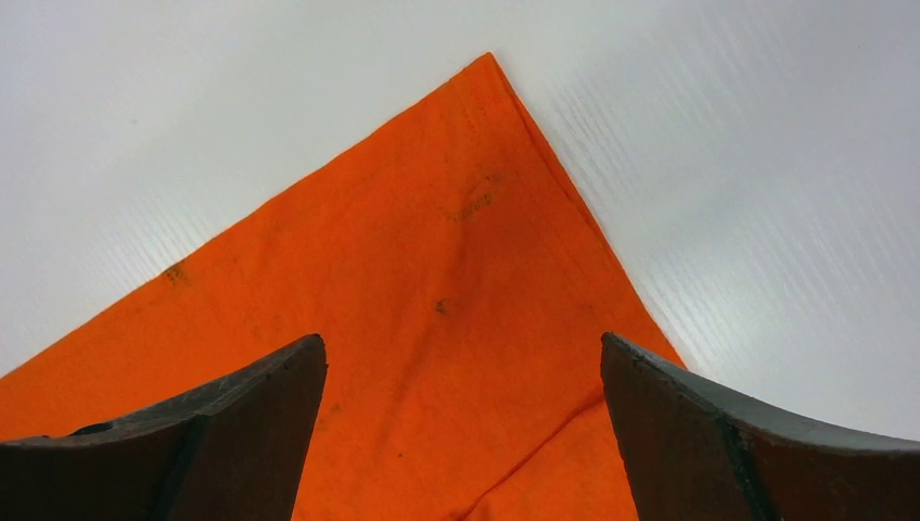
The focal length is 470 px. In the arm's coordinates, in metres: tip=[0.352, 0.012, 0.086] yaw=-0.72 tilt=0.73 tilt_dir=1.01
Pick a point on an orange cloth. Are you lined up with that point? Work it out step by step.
Orange cloth: at (430, 254)
Spot straight below the gripper: (484, 310)
Gap right in the picture ≈ -0.025 m
Gap up in the picture ≈ 0.025 m
Picture right, in the arm's axes = (cos(yaw), sin(yaw)) = (cos(-0.72), sin(-0.72)) = (0.752, -0.659)
Picture up, in the arm's axes = (-sin(yaw), cos(yaw)) = (0.659, 0.752)
Move = gap right × picture right + gap up × picture up = -0.025 × (0.752, -0.659) + 0.025 × (0.659, 0.752) = (-0.002, 0.035) m
New position = tip + move = (0.352, 0.012) + (-0.002, 0.035) = (0.350, 0.047) m
Length of the move = √((-0.002)² + 0.035²) = 0.035 m
Lined up (within 0.02 m)? 0.035 ≥ 0.02, so no
